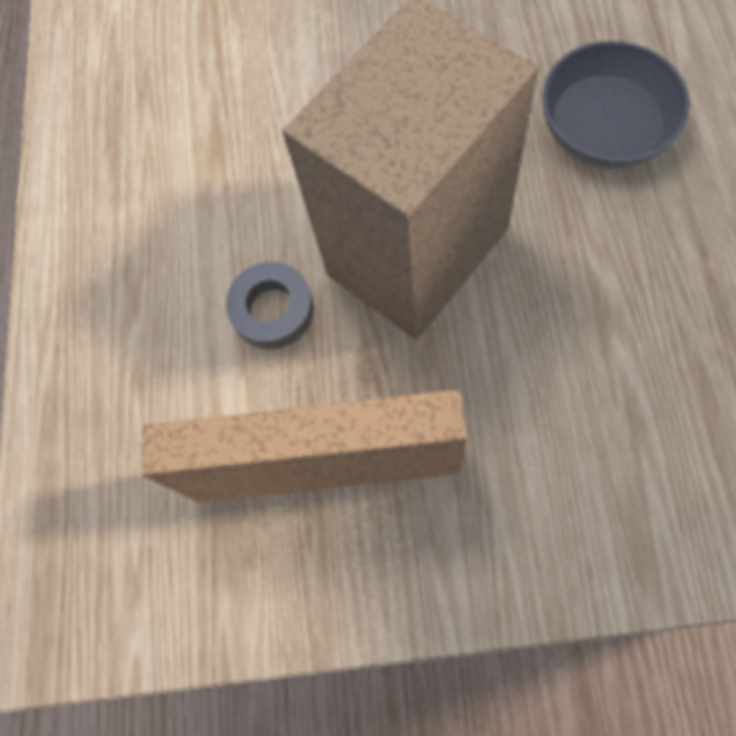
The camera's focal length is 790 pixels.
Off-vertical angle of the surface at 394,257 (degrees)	0 degrees
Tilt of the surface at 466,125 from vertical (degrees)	90 degrees
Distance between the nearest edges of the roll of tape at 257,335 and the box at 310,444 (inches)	3 inches
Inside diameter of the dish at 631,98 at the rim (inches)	4 inches
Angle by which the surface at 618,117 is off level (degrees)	0 degrees
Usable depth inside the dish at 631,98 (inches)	1 inch
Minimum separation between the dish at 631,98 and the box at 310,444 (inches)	9 inches
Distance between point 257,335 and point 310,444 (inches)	6 inches
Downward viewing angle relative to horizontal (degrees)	72 degrees
